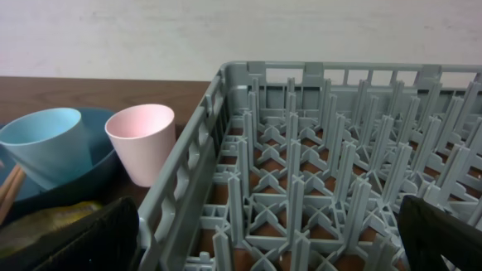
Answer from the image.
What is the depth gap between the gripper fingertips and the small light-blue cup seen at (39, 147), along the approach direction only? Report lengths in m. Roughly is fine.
Approx. 0.16 meters
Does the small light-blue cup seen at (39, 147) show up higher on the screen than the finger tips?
Yes
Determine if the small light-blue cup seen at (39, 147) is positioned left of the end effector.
Yes
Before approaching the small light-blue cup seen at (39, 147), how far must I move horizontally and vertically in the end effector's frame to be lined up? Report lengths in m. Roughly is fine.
0.23 meters left, 0.06 meters down
